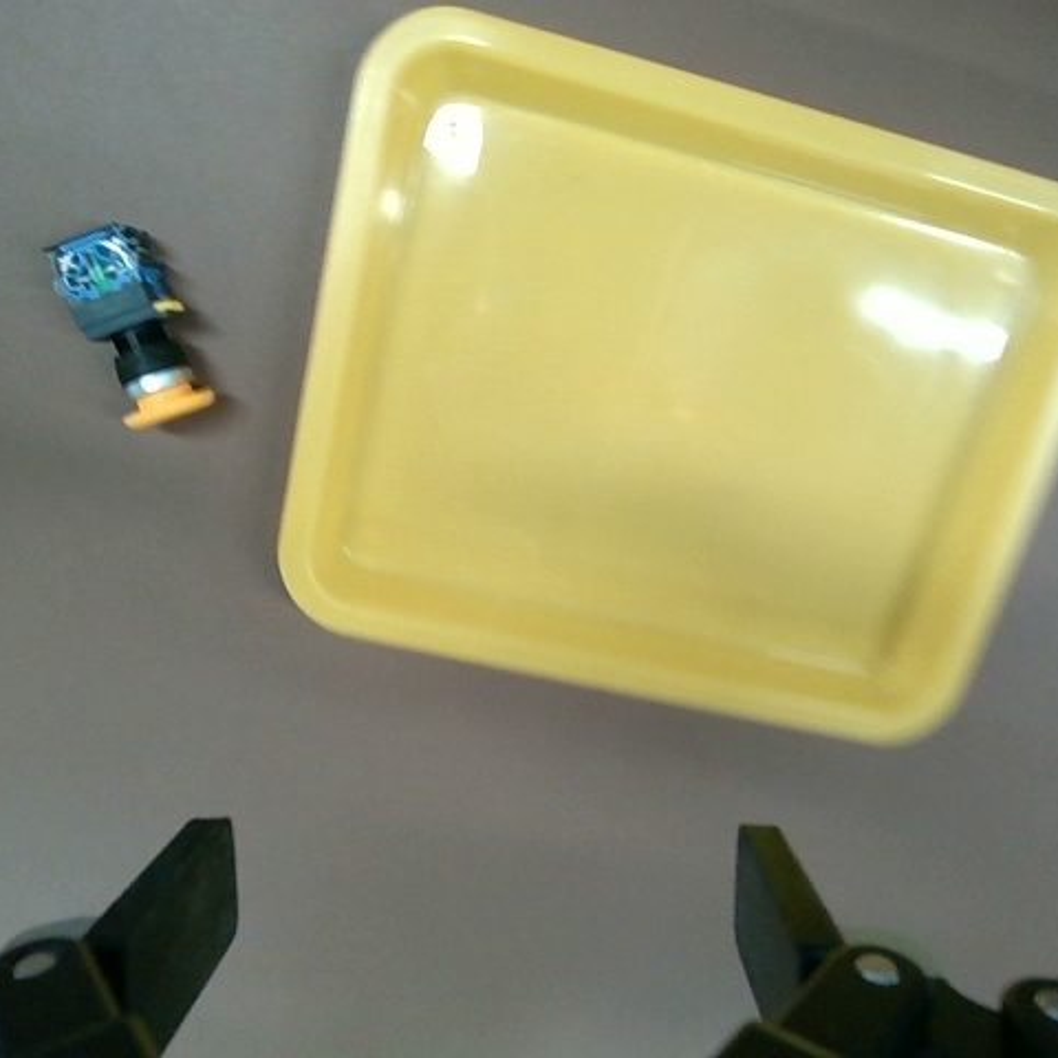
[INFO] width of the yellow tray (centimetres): 34
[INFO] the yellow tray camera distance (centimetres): 39
